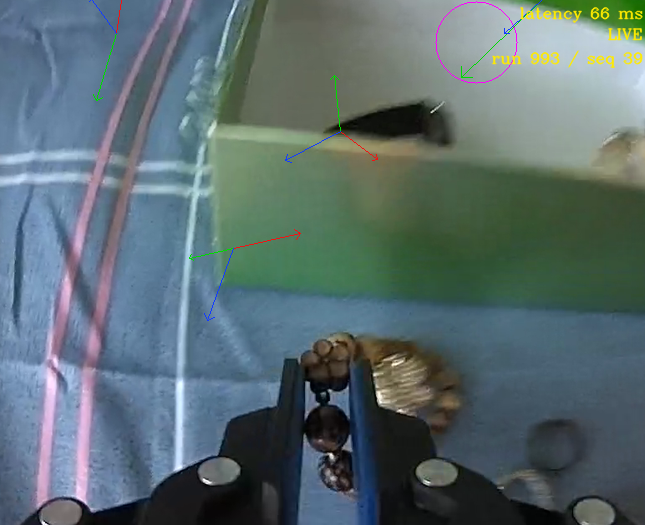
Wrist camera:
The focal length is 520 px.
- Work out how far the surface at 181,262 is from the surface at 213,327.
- about 0.031 m
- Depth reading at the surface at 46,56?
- about 0.260 m
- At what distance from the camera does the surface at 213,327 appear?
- about 0.177 m
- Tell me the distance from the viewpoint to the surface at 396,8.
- about 0.289 m
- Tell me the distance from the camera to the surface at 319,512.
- about 0.144 m
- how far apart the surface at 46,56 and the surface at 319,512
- about 0.284 m
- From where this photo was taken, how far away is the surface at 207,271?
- about 0.190 m
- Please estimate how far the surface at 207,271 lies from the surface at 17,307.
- about 0.075 m
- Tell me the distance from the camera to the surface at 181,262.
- about 0.191 m
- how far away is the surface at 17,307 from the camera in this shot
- about 0.169 m
